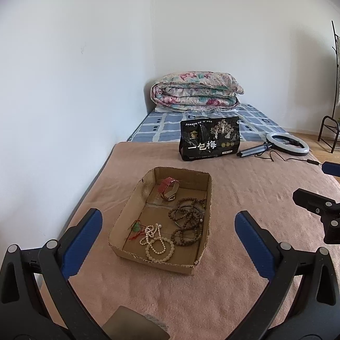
(1) From this vantage point, how far off is the folded floral quilt at [196, 90], in centimeters?
Solution: From where the picture was taken, the folded floral quilt at [196, 90] is about 112.3 centimetres away.
(2) From this vantage point, how far off is the black printed bag at [209, 138], in centimeters?
Solution: From where the picture was taken, the black printed bag at [209, 138] is about 56.6 centimetres away.
(3) From this vantage point, how far off is the spot at pixel [137, 158], in centimeters?
Solution: From where the picture was taken, the spot at pixel [137, 158] is about 62.3 centimetres away.
(4) From this vantage point, how far off is the spot at pixel [102, 291], in centimeters?
Solution: From where the picture was taken, the spot at pixel [102, 291] is about 22.3 centimetres away.
(5) From this vantage point, how far off is the spot at pixel [59, 108], in centimeters?
Solution: From where the picture was taken, the spot at pixel [59, 108] is about 33.8 centimetres away.
(6) From this vantage point, how far off is the spot at pixel [249, 120], in centimeters?
Solution: From where the picture was taken, the spot at pixel [249, 120] is about 101.7 centimetres away.
(7) What's the depth of the spot at pixel [209, 44] in this frame, in centimeters?
Solution: The range from the camera to the spot at pixel [209, 44] is 122.9 centimetres.
(8) depth check: the spot at pixel [106, 90] vs the spot at pixel [124, 122], which is farther
Solution: As for the spot at pixel [106, 90] and the spot at pixel [124, 122], the farther away is the spot at pixel [124, 122].
